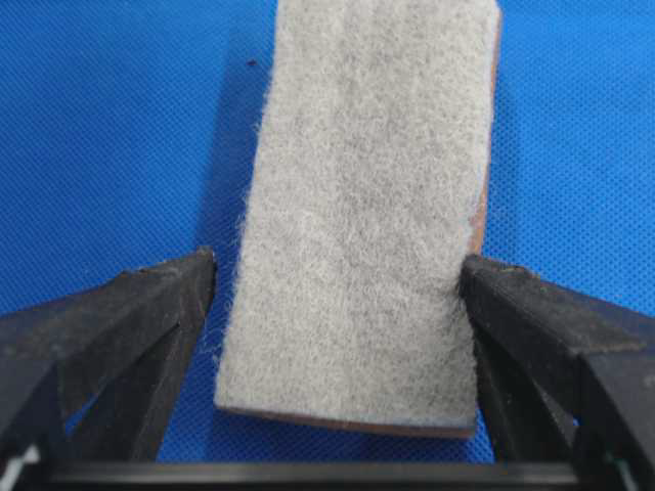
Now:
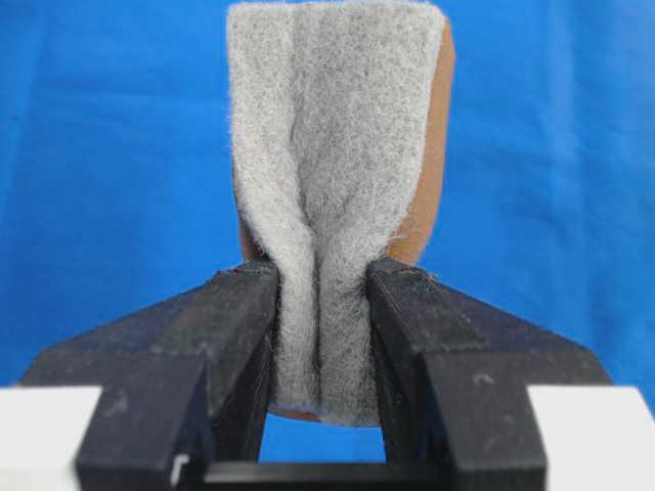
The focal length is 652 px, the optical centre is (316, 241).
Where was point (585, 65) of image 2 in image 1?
out of view
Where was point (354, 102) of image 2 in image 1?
moved
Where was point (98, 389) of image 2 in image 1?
moved
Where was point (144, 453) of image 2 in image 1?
on the gripper
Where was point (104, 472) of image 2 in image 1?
on the gripper
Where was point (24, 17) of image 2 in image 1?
out of view
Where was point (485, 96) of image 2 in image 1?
out of view
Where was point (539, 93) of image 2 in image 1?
out of view
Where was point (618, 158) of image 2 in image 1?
out of view
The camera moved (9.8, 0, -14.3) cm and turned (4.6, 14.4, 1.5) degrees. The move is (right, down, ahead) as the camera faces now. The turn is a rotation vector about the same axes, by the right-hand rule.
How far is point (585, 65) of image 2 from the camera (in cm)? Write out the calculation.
Match in image 1: out of view, so can't triangulate
Estimated depth: about 31.7 cm
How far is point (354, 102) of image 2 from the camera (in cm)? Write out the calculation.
Match in image 1: it moved, so can't triangulate
Estimated depth: about 13.1 cm
